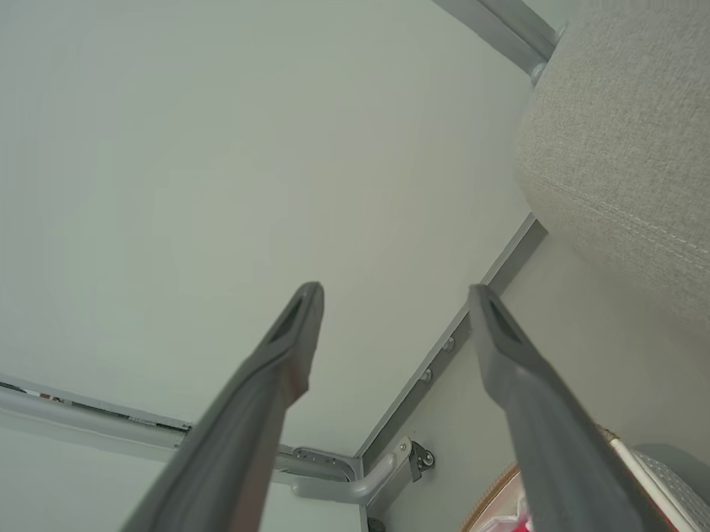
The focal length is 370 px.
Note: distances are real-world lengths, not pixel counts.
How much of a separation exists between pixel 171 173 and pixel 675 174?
2.092 ft

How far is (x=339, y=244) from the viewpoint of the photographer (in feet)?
2.255

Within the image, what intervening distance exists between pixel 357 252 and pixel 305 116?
25.5cm

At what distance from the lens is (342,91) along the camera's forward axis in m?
0.573

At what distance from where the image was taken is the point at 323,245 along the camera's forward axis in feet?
2.247

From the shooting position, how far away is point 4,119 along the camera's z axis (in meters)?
0.540

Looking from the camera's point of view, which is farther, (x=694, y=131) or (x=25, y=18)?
(x=25, y=18)

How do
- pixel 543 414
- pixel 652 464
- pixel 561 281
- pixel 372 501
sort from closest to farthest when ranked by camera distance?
1. pixel 543 414
2. pixel 652 464
3. pixel 561 281
4. pixel 372 501

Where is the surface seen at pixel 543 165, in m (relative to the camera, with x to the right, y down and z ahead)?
(0.166, -0.089, 0.307)

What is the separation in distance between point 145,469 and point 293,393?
0.791m

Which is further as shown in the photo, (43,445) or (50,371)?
(50,371)

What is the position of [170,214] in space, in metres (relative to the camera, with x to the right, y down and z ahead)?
(-0.309, -0.087, 0.632)

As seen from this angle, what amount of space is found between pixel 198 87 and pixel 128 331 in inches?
18.51

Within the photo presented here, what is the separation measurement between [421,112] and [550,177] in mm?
349

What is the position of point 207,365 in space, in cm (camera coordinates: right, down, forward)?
(-30.5, 20.7, 77.9)

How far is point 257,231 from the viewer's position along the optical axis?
0.662 m

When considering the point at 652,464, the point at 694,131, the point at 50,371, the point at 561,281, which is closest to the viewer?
the point at 694,131

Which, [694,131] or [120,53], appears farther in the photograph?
[120,53]

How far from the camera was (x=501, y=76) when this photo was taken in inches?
22.61

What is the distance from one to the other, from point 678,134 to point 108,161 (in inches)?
27.34

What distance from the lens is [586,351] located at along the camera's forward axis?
54.8 cm

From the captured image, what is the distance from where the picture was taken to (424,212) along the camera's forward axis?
67.1 cm

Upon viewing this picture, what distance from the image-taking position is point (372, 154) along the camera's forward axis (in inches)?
24.36
